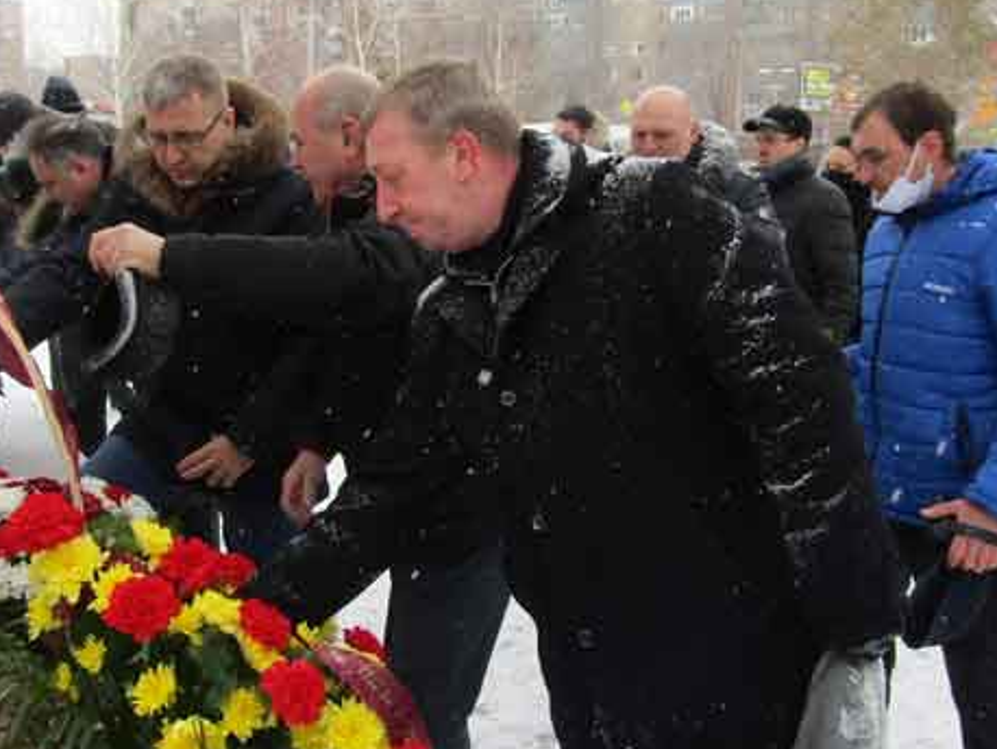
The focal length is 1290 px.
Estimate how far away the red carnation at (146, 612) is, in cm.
211.3
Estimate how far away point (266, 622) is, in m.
2.16
